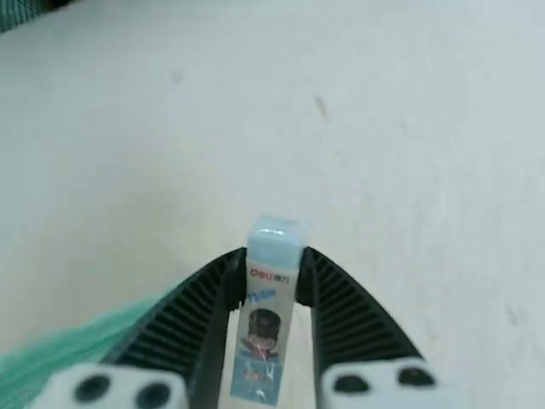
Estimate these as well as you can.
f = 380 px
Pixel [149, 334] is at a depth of 3.6 inches.
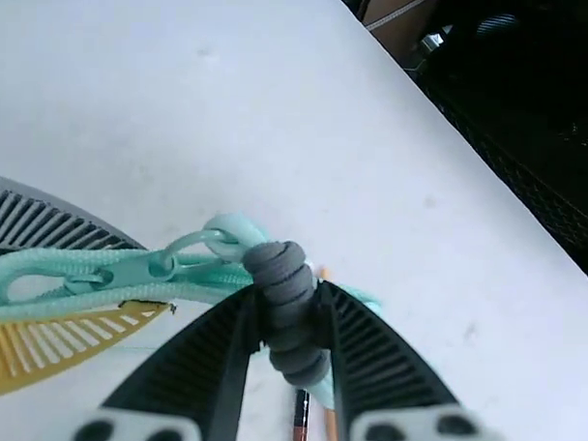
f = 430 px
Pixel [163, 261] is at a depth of 5.5 inches.
